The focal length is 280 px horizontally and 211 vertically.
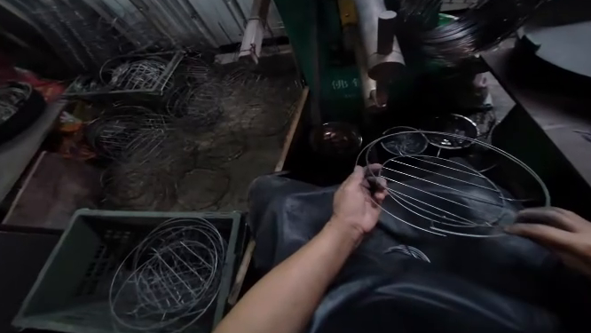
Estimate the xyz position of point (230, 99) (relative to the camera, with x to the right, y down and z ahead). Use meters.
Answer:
(-0.326, -0.443, 1.333)

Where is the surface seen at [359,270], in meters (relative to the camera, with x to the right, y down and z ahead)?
(0.092, 0.195, 0.481)

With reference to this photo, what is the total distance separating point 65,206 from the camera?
1203 mm

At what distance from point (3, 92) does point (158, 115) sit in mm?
756

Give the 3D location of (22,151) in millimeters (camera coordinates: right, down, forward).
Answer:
(-1124, -79, 1119)

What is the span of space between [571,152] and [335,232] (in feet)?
1.64

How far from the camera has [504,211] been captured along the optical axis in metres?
0.46

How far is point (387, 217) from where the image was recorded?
516 mm

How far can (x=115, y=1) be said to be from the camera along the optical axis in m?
1.05

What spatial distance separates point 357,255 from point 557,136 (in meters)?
0.49

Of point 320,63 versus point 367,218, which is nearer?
point 367,218

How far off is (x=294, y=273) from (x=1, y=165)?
4.521 ft

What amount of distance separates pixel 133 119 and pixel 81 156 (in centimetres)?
30.6

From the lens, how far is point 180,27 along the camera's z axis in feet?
3.99

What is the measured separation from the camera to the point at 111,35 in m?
1.13

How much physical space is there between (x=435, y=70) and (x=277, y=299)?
2.973 feet

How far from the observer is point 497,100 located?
1.18 meters

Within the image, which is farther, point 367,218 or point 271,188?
point 271,188

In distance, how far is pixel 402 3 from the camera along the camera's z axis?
17.11 inches

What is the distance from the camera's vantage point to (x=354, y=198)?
1.396 ft
